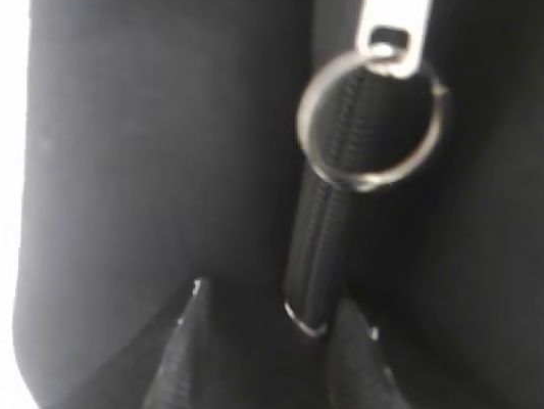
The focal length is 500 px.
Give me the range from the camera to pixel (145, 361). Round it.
The distance between the lens and pixel (145, 361) is 8 cm.
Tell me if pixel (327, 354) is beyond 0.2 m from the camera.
No
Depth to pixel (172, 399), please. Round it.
The distance from the camera to pixel (172, 399) is 8 cm.
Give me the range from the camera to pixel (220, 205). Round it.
The distance from the camera to pixel (220, 205) is 12 cm.
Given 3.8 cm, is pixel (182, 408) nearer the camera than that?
No
